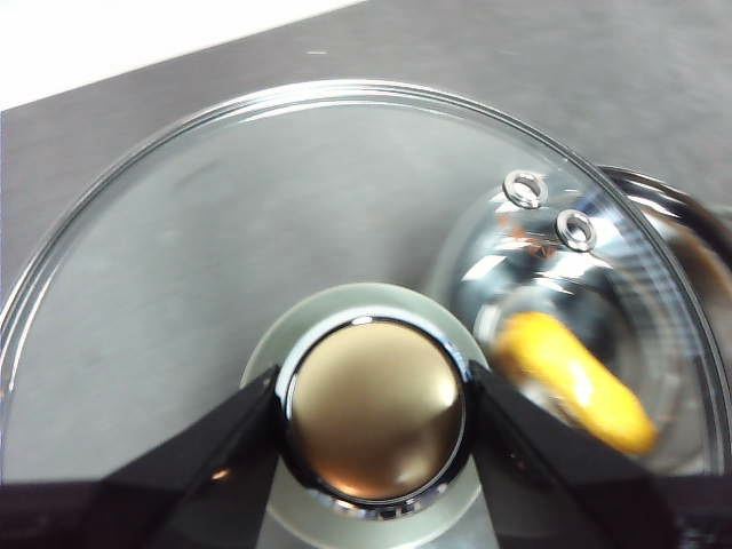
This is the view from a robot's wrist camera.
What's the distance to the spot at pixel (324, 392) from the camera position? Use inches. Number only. 4.1
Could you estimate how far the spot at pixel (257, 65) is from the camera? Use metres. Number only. 0.588
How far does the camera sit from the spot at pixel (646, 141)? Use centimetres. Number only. 58.1
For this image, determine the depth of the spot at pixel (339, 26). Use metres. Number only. 0.616
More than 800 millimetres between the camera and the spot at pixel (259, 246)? no
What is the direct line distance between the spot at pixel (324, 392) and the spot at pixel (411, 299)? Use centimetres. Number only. 3.1
